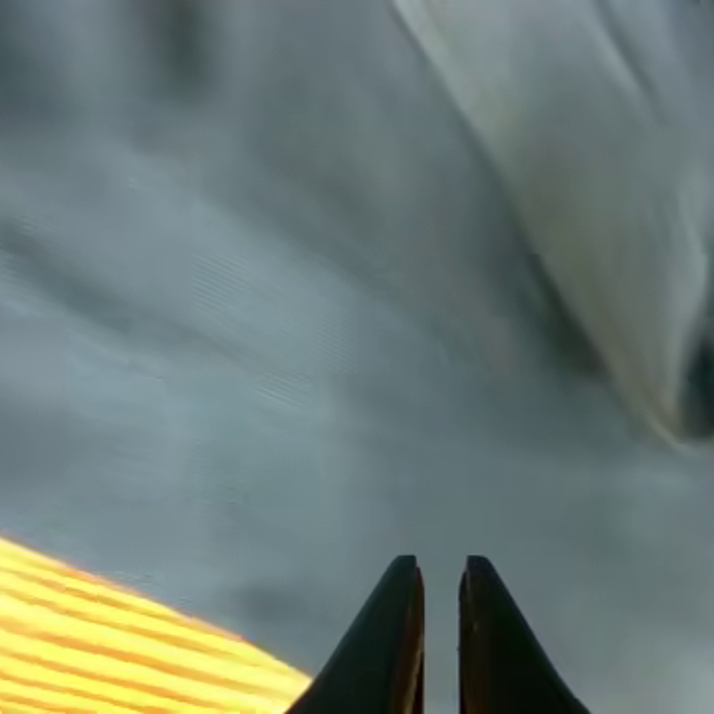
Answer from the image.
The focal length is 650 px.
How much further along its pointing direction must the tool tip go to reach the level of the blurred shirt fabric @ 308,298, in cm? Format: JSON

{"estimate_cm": 6}

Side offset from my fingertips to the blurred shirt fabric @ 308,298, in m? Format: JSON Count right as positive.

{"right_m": -0.03}

